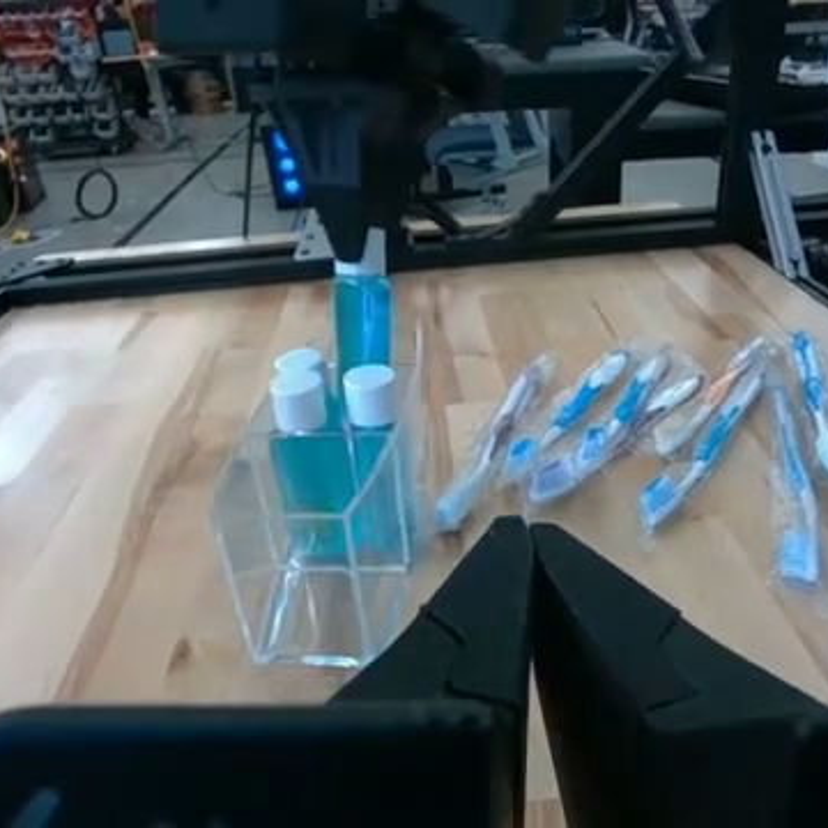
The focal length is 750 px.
Operator: How much jaw opening does the blue bottle at <307, 445> require (centimeters)? Number only.
Robot: 3.2
